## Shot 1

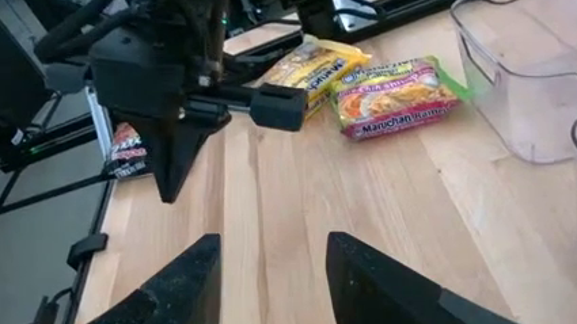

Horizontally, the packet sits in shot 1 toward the right.
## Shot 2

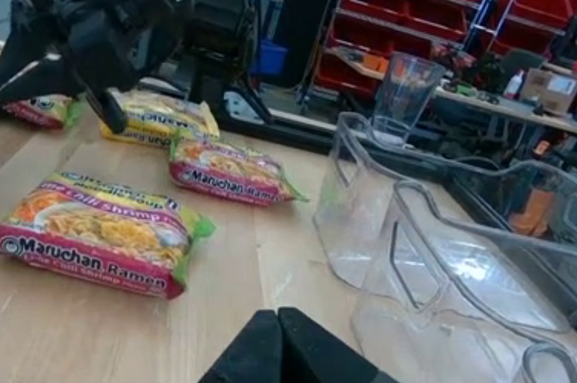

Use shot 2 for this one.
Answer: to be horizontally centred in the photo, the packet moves right.
